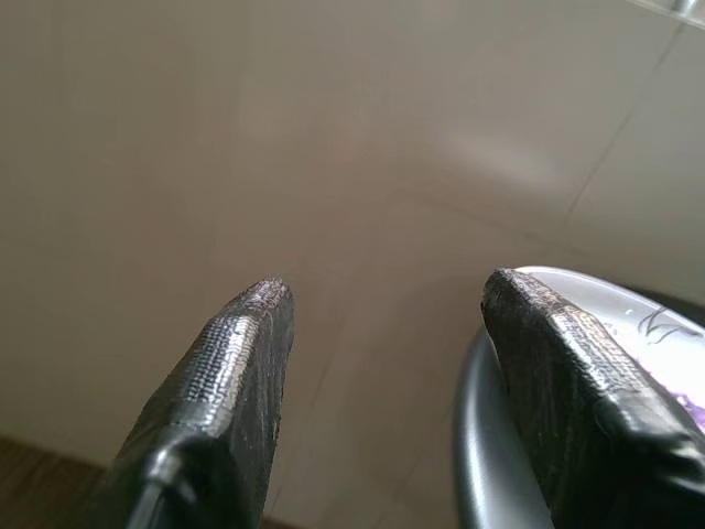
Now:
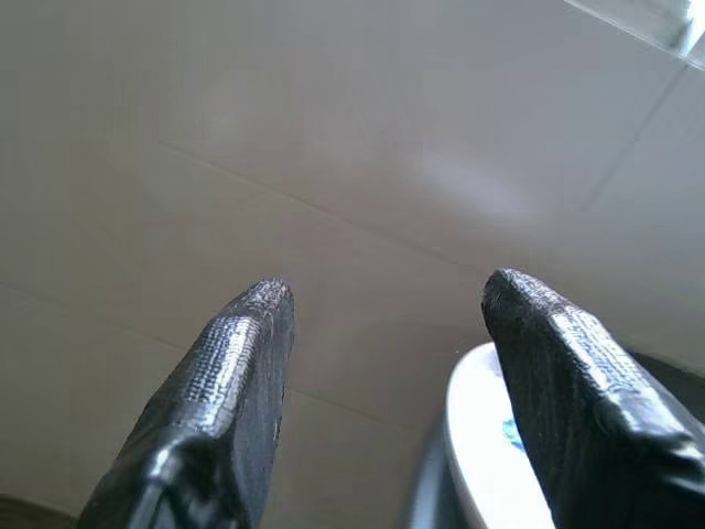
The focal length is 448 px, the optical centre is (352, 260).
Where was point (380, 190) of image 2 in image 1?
[396, 150]
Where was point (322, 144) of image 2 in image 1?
[340, 111]
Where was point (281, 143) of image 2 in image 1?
[303, 113]
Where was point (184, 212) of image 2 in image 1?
[220, 183]
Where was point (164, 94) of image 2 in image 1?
[197, 75]
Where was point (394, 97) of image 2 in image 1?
[404, 61]
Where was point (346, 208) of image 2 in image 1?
[366, 170]
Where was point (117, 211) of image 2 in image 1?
[161, 186]
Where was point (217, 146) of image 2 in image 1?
[246, 120]
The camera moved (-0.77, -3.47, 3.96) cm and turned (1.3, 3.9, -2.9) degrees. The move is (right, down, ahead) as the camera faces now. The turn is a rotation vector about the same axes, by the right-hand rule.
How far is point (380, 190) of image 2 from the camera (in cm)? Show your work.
Match in image 1: (396, 150)
Lens distortion: small
Corrected for the turn = (396, 150) rotated by (-1.3, -3.9, 2.9) degrees = (370, 163)
Parallax in y = 163 − 190 = -27 px
Pixels from centre = 163 − 260 = -97 px
Depth = (focal length × move down − pixels from centre × move ahead) / parallax = (448 × (-3.47) − (-97) × 3.96) / (-27) = (-1554.56 − (-384.12)) / (-27) = -1170.44 / (-27) = 43.3 cm
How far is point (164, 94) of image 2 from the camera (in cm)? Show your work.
Match in image 1: (197, 75)
Lens distortion: small
Corrected for the turn = (197, 75) rotated by (-1.3, -3.9, 2.9) degrees = (173, 74)
Parallax in y = 74 − 94 = -20 px
Pixels from centre = 74 − 260 = -186 px
Depth = (focal length × move down − pixels from centre × move ahead) / parallax = (448 × (-3.47) − (-186) × 3.96) / (-20) = (-1554.56 − (-736.56)) / (-20) = -818 / (-20) = 40.9 cm
